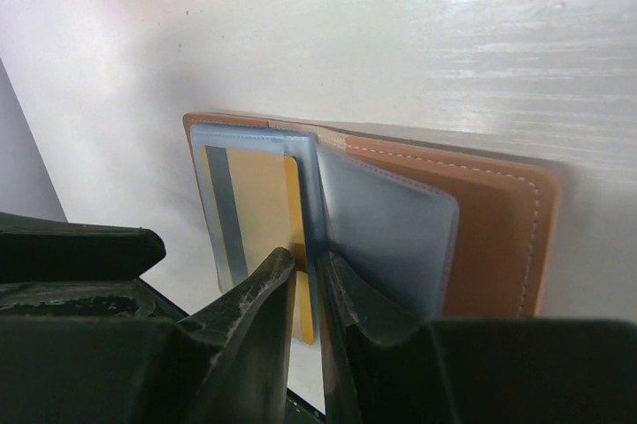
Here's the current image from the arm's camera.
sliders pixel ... Can't see any sliders
